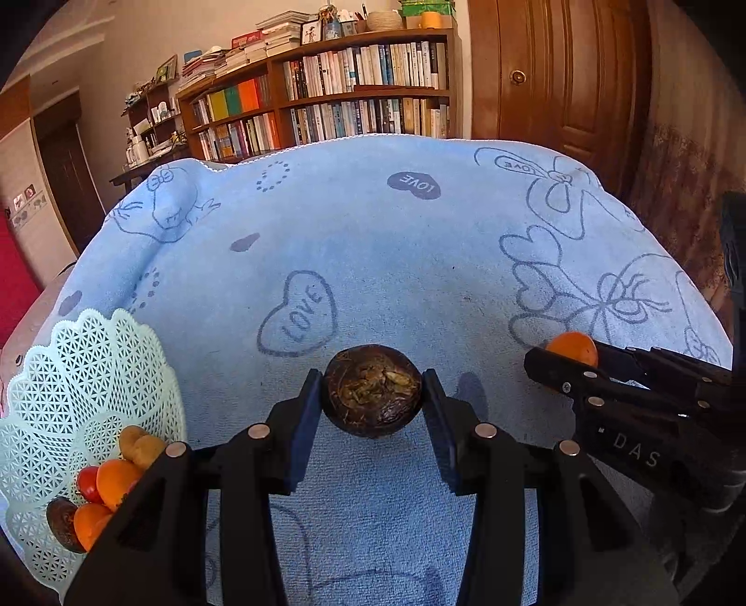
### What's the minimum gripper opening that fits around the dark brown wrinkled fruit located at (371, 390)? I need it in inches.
Best guess: 1.5 inches.

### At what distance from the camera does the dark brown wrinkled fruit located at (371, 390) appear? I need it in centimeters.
About 10.2 centimeters.

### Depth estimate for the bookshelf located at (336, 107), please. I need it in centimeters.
Its depth is about 106.5 centimeters.

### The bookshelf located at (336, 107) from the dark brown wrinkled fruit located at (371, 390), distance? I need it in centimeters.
134.0 centimeters

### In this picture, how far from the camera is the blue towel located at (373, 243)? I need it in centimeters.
The camera is 25.3 centimeters from the blue towel located at (373, 243).

